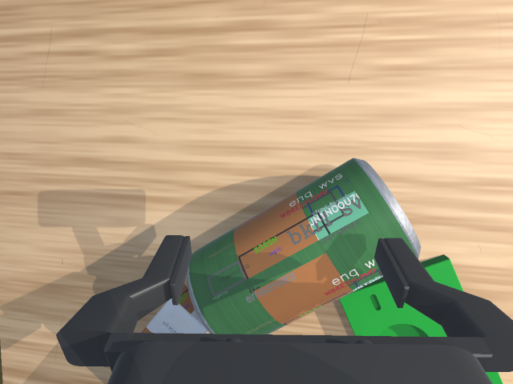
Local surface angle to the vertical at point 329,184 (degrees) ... 30
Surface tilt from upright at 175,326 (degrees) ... 90
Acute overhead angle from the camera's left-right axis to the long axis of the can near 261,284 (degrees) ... 32
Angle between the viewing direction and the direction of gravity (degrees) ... 12
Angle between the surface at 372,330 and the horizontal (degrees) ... 0
